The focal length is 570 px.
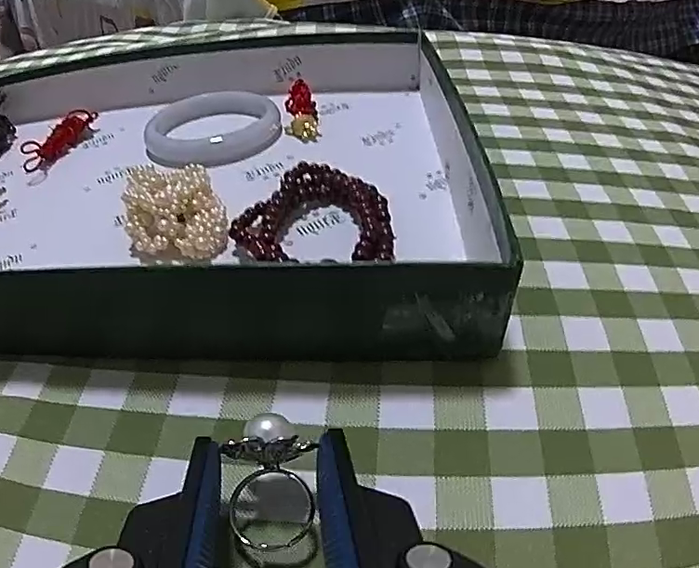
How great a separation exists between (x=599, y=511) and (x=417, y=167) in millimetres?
165

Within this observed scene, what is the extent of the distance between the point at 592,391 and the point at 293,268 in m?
0.093

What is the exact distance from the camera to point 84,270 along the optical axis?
0.140 meters

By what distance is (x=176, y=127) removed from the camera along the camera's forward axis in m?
0.290

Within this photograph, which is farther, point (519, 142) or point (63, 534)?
point (519, 142)

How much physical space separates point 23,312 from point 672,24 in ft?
4.376

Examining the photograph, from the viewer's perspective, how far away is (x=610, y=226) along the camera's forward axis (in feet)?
0.716

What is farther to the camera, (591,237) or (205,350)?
(591,237)

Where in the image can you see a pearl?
[270, 495]

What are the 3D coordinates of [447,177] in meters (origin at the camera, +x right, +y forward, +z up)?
(0.043, 0.240, 0.046)

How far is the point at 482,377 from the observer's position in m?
0.159

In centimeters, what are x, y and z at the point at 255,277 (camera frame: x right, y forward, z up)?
(-2.3, 14.1, 0.2)

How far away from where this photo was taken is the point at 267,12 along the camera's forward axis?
527 mm

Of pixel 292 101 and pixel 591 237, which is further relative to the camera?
pixel 292 101

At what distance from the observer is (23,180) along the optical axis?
0.850ft

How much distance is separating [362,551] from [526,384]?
3.64 inches

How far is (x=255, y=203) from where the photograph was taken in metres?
0.228

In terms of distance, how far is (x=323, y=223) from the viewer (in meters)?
0.216
